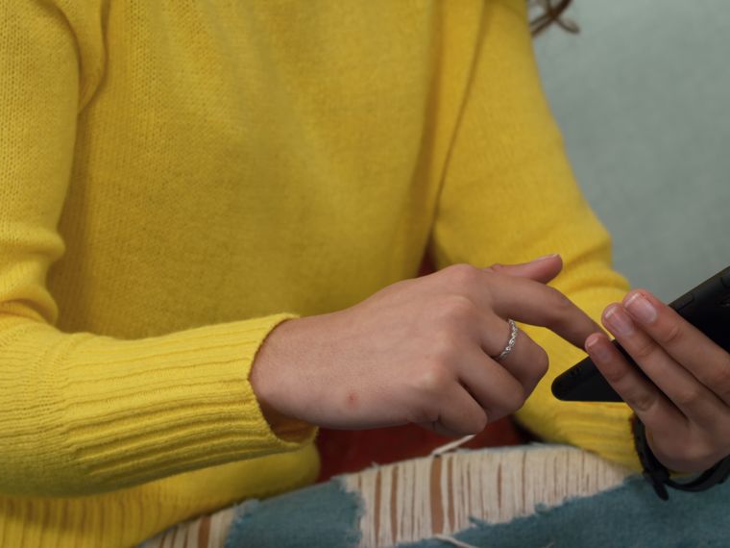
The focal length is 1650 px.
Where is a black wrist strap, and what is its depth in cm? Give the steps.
Pixel: (666, 475)
Edge pixels: (640, 460), (729, 473)
Apparent size = √((729 − 640)² + (473 − 460)²) = 90 px
Real size ≈ 4.6 cm
Distance from the camera = focal length × real size / apparent size = 1650 × 4.6 / 90 = 84.3 cm
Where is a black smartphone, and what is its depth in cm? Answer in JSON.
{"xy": [725, 314], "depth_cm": 75.2}
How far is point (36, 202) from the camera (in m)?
0.747
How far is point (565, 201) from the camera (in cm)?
98.7
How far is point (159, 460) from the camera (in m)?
0.742
